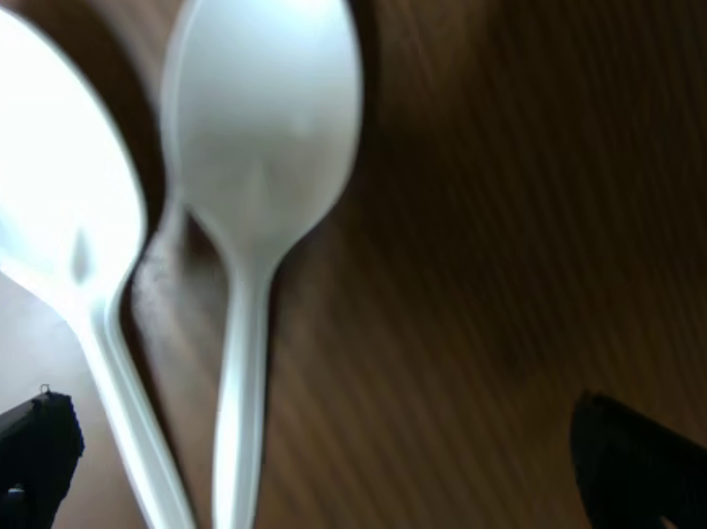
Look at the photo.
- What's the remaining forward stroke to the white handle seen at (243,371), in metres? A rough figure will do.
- 0.03 m or so.
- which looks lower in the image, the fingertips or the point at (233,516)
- The point at (233,516) is lower in the image.
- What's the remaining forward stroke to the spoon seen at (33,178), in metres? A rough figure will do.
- 0.03 m or so.
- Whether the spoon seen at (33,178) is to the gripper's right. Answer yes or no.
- no
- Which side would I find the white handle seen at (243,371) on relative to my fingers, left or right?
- For the white handle seen at (243,371), it's left.
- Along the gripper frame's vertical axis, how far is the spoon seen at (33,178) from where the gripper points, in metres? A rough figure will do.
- The gripper should go 0.04 m up.
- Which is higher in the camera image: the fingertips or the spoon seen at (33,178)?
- The spoon seen at (33,178) is higher in the camera image.
